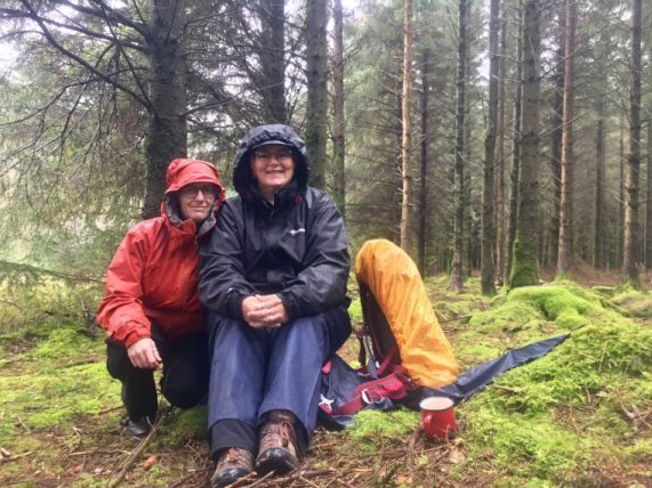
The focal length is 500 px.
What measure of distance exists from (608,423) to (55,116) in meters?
6.07

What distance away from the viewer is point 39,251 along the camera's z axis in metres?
6.27

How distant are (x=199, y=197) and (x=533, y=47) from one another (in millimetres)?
7155

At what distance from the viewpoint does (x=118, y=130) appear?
19.5 ft

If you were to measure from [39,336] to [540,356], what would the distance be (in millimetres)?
5483

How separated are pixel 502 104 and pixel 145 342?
48.3ft

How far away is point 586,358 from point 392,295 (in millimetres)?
1239

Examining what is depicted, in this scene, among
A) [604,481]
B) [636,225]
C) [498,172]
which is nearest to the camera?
[604,481]

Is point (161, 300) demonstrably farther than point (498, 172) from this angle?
No

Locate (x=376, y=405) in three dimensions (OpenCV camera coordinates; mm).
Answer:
(298, 958, 2946)

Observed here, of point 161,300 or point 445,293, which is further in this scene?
point 445,293

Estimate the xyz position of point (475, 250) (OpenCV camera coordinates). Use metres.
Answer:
(9.03, 0.38, 29.89)

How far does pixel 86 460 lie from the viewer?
105 inches

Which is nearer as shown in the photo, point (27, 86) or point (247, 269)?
point (247, 269)

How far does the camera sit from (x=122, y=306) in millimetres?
2668

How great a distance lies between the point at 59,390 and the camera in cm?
388

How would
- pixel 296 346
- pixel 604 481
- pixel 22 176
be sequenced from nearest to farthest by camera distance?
1. pixel 604 481
2. pixel 296 346
3. pixel 22 176

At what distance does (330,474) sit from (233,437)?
1.57 feet

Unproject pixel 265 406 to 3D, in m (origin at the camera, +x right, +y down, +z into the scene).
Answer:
(-0.30, 0.80, 2.45)

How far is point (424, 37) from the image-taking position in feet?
50.4

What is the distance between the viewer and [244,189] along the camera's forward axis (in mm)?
3173

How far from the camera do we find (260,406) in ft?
8.18

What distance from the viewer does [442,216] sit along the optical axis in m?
18.0
